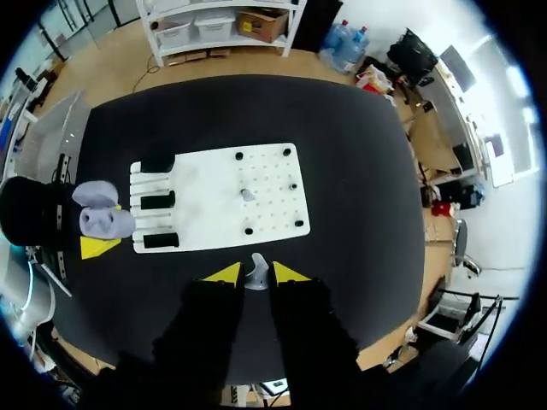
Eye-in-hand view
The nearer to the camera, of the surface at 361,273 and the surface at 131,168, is the surface at 131,168.
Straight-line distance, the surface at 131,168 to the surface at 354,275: 18.0 inches.
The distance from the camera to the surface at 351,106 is 13.8 inches.
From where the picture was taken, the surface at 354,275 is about 11.5 inches away.
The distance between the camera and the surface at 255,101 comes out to 12.4 inches.
